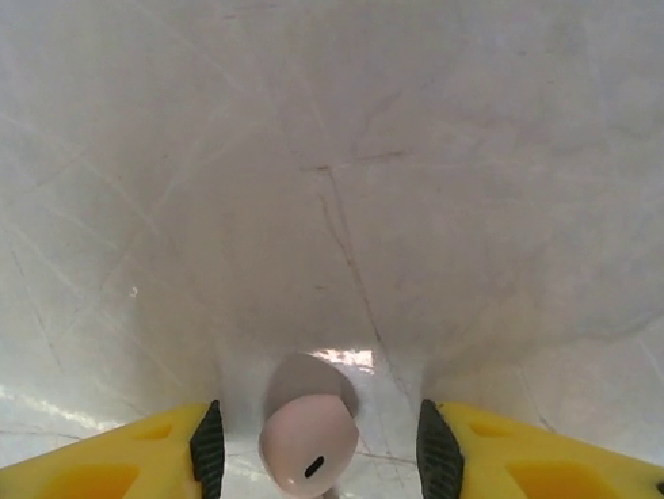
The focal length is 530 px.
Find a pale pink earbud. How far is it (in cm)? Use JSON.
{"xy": [309, 438], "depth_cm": 8.4}
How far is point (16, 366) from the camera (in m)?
0.09
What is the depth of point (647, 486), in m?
0.06
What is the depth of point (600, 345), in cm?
8.5
